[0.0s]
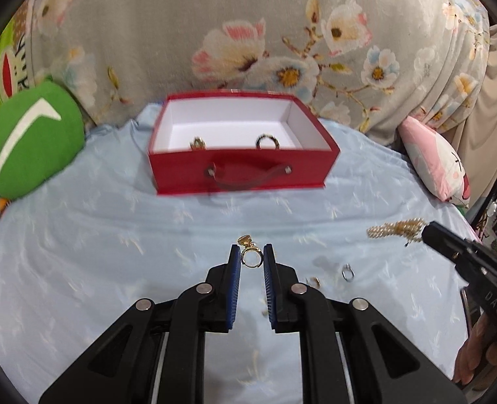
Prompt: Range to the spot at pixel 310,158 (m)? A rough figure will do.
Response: 0.33m

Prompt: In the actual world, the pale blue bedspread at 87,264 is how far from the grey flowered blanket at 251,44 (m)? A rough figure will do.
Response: 0.55m

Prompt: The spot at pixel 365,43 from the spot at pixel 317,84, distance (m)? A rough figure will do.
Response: 0.21m

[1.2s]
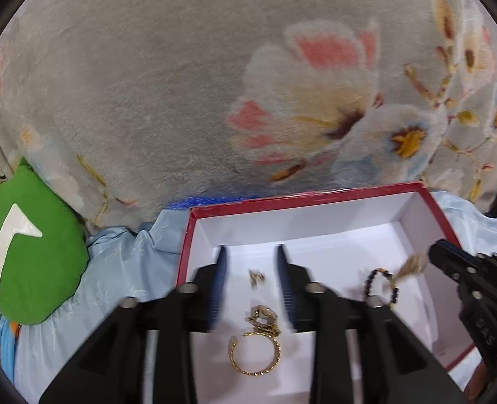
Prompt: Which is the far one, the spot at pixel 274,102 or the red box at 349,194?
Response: the red box at 349,194

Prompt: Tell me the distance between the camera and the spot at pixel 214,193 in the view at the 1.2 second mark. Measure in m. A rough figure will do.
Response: 0.31m

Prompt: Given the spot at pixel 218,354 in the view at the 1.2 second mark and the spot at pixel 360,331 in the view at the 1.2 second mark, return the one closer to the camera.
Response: the spot at pixel 360,331 in the view at the 1.2 second mark

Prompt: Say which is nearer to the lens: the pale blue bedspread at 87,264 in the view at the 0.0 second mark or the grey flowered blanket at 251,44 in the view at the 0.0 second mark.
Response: the pale blue bedspread

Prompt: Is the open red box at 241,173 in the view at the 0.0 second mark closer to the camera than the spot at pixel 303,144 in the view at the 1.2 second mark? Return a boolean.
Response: false

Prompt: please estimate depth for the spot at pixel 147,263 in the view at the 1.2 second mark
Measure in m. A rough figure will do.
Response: 0.27m

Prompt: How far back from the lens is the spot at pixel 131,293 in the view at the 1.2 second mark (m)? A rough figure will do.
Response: 0.23m

